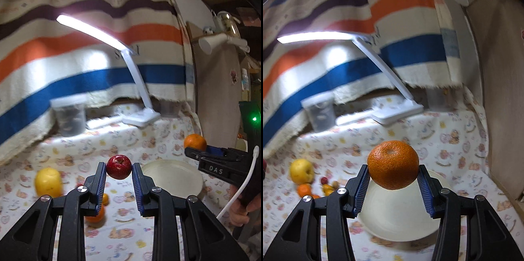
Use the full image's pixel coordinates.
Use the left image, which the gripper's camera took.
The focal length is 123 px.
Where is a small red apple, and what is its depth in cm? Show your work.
Location: (119, 167)
Endpoints: (119, 154), (119, 180)
Apparent size = 180 − 154 = 26 px
True size ≈ 2.6 cm
Depth = focal length × true size ÷ apparent size = 123 × 2.6 ÷ 26 = 12.3 cm
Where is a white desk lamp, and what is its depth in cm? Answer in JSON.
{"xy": [138, 86], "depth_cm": 36.7}
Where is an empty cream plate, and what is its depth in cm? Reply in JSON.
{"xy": [172, 178], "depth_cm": 31.6}
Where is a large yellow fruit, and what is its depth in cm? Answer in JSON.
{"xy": [48, 182], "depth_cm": 24.1}
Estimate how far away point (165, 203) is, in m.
0.061
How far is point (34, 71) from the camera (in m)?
0.215
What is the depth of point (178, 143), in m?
0.413
